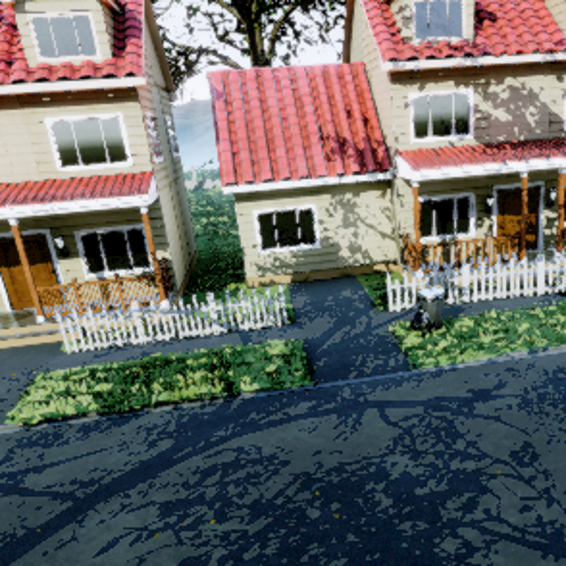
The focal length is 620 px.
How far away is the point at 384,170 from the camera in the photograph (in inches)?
800

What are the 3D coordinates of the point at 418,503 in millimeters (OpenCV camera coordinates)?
(1895, 3085, 8085)

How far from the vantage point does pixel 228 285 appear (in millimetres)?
21753

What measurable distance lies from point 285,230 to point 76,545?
1359 centimetres

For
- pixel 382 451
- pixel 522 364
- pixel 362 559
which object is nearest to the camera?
pixel 362 559

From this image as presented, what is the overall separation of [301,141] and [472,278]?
7254mm

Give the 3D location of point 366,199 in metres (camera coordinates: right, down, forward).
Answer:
(2.84, -2.61, 20.48)

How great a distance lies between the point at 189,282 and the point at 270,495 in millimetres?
14707

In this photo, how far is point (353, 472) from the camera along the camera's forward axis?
9146 mm

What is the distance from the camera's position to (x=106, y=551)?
8187mm

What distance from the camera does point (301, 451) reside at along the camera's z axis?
10.1m

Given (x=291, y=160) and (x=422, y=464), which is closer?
(x=422, y=464)

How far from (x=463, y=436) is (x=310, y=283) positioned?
11.2 m

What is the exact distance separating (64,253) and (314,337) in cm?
830

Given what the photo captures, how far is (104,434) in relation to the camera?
11.8 m

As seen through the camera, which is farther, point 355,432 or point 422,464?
point 355,432

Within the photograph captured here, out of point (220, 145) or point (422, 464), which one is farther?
point (220, 145)

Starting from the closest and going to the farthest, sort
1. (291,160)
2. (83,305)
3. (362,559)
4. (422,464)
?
(362,559) < (422,464) < (83,305) < (291,160)

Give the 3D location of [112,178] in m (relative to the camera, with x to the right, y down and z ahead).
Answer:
(-4.53, -2.73, 18.83)

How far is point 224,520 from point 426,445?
3.44m

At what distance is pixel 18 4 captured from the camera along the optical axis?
18.2 meters

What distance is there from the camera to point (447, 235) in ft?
65.5

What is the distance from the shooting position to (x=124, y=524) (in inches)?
344
